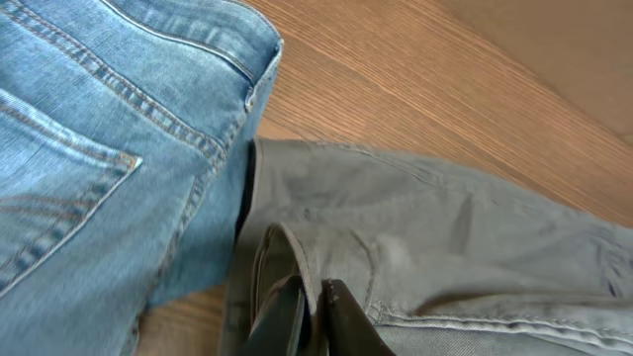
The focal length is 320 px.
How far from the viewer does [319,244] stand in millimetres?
247

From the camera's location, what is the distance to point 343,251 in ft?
0.838

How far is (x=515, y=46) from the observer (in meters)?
0.416

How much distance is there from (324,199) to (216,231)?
0.092 metres

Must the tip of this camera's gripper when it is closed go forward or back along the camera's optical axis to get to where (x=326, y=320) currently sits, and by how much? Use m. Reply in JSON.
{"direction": "back", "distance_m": 0.021}

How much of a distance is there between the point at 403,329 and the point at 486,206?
15.8 cm

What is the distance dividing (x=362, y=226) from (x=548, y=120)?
33.7cm

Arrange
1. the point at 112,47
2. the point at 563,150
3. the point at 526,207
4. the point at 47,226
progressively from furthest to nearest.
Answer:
the point at 563,150
the point at 526,207
the point at 112,47
the point at 47,226

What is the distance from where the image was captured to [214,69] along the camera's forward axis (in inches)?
7.71

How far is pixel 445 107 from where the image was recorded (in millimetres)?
351

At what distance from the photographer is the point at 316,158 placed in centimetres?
26.6

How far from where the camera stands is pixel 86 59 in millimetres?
177

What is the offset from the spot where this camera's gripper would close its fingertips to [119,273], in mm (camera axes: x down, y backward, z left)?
(11, -57, 95)

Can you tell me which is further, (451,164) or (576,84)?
(576,84)

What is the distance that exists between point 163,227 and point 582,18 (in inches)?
18.71

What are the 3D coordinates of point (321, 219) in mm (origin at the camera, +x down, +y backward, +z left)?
(31, -258, -2)

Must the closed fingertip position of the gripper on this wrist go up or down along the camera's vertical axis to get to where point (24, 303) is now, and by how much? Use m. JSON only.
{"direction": "down", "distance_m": 0.020}

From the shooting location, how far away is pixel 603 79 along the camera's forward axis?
41.8 centimetres

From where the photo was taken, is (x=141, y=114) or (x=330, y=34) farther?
(x=330, y=34)

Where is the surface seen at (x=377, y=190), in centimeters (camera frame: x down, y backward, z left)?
(0.9, -28.4, -5.2)

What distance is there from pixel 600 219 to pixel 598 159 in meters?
0.093

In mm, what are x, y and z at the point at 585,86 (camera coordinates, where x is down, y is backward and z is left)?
(-128, -435, -364)

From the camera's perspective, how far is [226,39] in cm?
19.8

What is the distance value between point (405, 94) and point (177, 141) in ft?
0.760

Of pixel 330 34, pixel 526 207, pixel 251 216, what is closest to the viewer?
pixel 251 216

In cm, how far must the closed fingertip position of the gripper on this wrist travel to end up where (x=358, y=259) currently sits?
17.0

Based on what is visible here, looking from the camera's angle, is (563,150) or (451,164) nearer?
(451,164)
